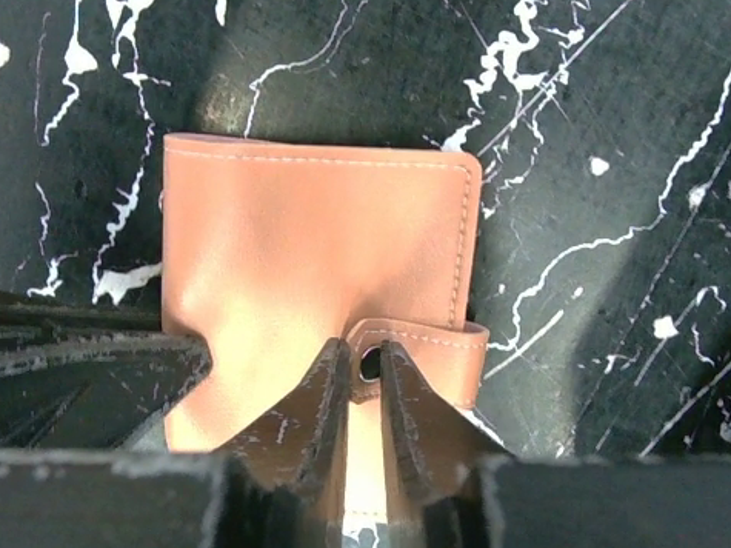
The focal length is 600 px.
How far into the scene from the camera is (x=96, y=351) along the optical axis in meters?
0.125

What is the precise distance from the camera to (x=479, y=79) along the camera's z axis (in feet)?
0.489

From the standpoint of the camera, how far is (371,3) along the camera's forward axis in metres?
0.146

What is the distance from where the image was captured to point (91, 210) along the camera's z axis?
16.3 centimetres

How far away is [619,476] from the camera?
3.4cm

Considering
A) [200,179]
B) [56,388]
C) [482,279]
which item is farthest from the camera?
[482,279]

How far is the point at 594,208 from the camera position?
15.6cm

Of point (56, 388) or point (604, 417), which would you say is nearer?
point (56, 388)

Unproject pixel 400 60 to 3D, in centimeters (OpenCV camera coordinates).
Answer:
(0.9, -5.3, 14.9)

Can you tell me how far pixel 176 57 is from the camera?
0.152 meters

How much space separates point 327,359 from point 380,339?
2.3 centimetres

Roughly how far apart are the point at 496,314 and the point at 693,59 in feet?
0.261

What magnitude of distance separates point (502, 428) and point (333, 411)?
0.088 metres

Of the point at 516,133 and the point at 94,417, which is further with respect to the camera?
the point at 516,133

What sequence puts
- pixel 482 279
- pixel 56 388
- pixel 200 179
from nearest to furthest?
pixel 56 388, pixel 200 179, pixel 482 279

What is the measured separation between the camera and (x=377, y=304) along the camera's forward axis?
15.0cm

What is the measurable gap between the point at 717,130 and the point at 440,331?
3.38 inches

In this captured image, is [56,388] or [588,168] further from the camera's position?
[588,168]

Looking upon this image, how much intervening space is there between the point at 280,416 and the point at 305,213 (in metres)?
0.059

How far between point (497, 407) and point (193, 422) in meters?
0.085

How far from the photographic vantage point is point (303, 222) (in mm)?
144

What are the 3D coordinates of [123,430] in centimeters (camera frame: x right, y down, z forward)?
(-5.6, 3.6, 13.9)

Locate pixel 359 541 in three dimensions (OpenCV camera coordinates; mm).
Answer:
(-2, 83, 186)
